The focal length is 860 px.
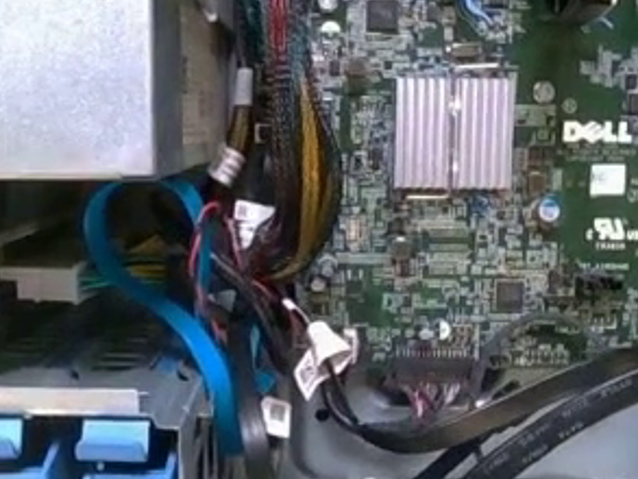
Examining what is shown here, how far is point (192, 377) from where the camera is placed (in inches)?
9.39

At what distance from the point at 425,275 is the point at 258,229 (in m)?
0.085

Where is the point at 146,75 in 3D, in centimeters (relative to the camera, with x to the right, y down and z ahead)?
(-3.7, -3.5, 18.2)

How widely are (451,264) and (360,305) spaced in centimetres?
3.9

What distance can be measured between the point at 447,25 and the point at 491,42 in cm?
1.7

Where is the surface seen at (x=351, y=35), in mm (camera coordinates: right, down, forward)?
(12, -75, 322)

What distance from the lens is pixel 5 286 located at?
0.749 feet

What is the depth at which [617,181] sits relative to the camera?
0.330 m

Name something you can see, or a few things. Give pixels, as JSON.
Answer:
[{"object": "limp black wire", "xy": [549, 416]}]

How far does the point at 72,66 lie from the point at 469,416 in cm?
21.2

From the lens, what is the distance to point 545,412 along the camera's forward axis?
0.329m

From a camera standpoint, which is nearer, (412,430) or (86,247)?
(86,247)

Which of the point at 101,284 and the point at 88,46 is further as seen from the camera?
the point at 101,284

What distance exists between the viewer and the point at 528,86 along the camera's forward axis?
325mm

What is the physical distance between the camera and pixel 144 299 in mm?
256

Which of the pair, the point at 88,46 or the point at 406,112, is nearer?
the point at 88,46

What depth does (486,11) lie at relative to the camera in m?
0.321

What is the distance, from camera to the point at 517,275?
335 mm
